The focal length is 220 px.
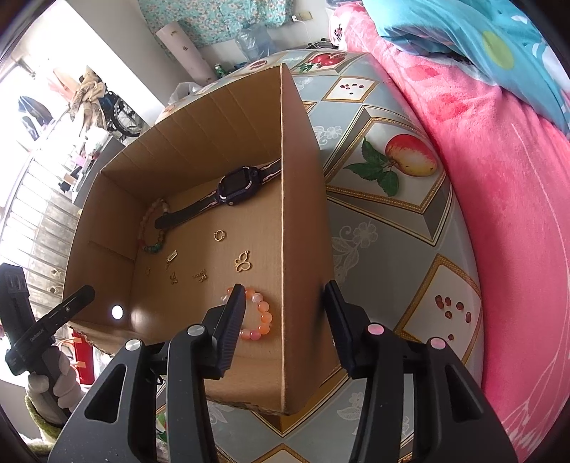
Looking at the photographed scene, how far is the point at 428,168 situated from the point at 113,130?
231.4cm

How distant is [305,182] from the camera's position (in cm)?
12.9

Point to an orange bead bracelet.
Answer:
(264, 317)

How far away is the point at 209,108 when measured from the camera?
0.182 metres

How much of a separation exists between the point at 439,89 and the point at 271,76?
8.05 inches

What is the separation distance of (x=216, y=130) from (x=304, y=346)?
0.214 metres

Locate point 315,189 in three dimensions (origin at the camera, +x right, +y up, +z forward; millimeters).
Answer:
(24, 33, 153)

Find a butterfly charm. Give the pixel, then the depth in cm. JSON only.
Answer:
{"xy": [243, 263], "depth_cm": 21.1}

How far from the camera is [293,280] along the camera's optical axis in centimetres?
8.6

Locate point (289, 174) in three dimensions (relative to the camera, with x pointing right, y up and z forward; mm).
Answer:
(3, 30, 104)

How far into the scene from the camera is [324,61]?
30.9 centimetres

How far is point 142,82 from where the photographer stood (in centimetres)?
110.0

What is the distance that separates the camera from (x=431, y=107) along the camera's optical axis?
181mm

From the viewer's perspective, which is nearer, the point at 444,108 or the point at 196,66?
the point at 444,108

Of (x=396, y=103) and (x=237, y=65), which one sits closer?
(x=396, y=103)

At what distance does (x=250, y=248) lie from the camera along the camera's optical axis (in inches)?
8.47

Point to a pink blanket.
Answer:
(499, 214)

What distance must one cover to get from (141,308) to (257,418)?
206 mm

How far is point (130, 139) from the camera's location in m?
1.621

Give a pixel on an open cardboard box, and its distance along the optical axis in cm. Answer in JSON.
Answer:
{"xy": [303, 221], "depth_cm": 11.0}

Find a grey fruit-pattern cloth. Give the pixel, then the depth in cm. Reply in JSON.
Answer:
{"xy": [392, 232], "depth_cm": 16.0}

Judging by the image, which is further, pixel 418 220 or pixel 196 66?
pixel 196 66

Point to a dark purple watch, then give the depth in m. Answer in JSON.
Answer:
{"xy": [235, 187], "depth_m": 0.236}
